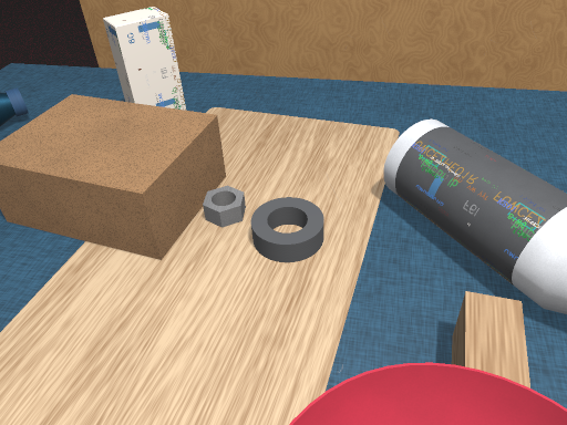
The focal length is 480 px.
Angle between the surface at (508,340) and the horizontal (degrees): 0 deg
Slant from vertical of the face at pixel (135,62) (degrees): 0 deg
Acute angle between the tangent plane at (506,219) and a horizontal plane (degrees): 50 deg
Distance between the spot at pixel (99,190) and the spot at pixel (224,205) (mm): 111 millimetres
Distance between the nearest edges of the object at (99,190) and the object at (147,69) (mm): 40 millimetres
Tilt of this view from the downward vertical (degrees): 51 deg
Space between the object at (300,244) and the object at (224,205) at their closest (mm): 16 millimetres
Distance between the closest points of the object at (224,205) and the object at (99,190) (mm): 6 millimetres
